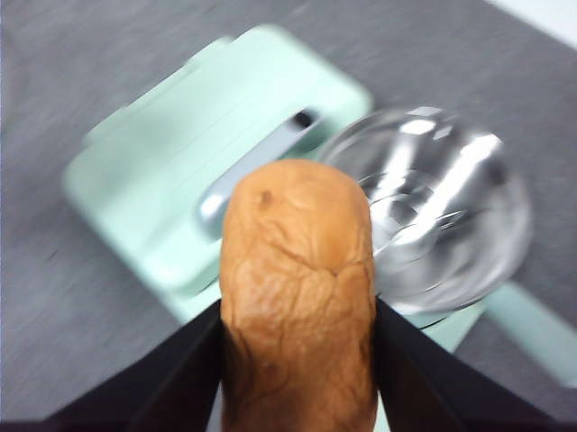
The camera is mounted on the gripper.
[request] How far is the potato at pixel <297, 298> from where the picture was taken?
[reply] 10.5 centimetres
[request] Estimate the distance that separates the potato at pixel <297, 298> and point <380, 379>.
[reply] 3.0 centimetres
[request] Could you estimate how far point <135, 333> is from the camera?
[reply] 38.5 centimetres
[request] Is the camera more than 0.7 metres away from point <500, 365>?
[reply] No
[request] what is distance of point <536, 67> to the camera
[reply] 52.7 centimetres
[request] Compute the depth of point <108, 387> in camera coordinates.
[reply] 7.6 centimetres
